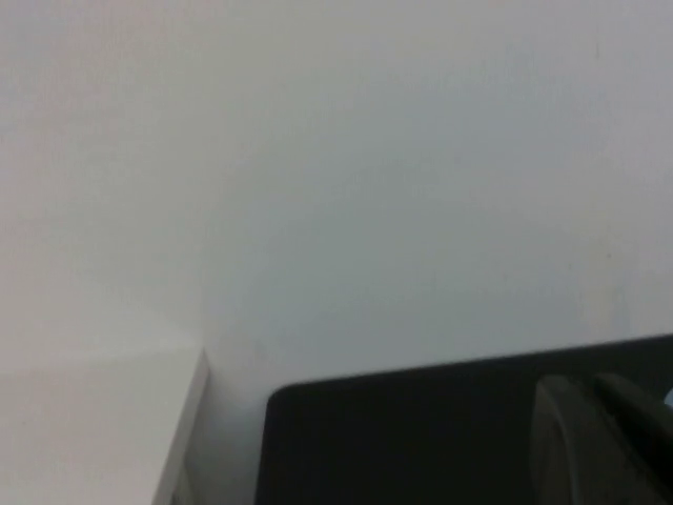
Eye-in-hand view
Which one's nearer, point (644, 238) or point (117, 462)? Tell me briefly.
Point (117, 462), it seems.
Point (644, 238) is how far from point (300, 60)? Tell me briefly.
~430 millimetres
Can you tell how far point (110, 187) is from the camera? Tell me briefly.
680 millimetres, roughly.
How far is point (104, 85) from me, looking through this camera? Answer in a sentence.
It's about 633 millimetres away.
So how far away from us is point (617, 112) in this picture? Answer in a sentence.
That's 660 millimetres.
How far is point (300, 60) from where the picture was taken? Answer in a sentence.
The camera is 627 millimetres from point (300, 60).
